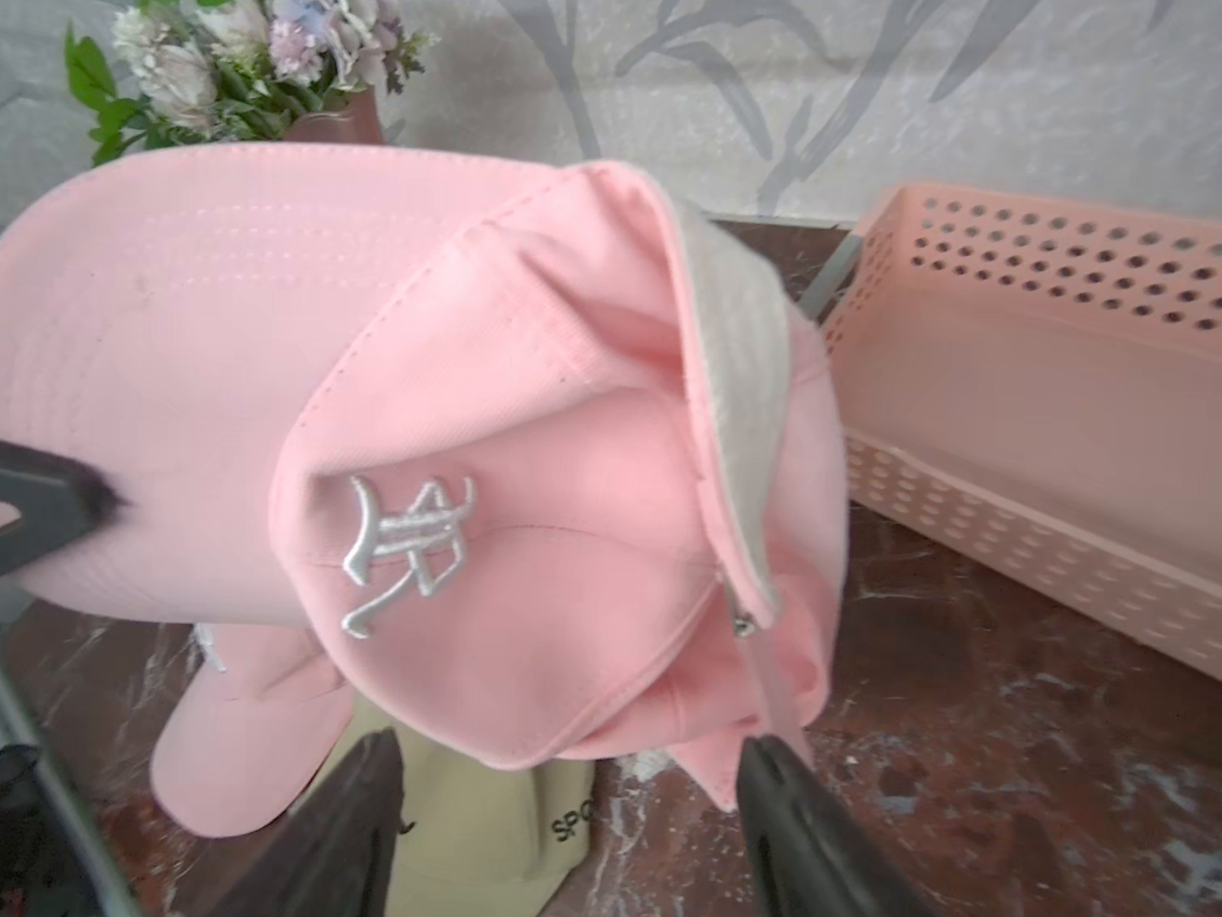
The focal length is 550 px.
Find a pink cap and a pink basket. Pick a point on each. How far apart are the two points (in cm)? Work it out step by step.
Pink cap: at (445, 397), depth ≈ 12.7 cm
Pink basket: at (1100, 373), depth ≈ 35.7 cm
Offset in the image plane ≈ 38.0 cm
Depth offset = 35.7 − 12.7 = 23.0 cm
Total distance = √(offset in the image plane² + depth offset²) = √(38.0² + 23.0²) = 44.4 cm
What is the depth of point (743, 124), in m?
0.521
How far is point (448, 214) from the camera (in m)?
0.126
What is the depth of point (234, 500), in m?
0.141
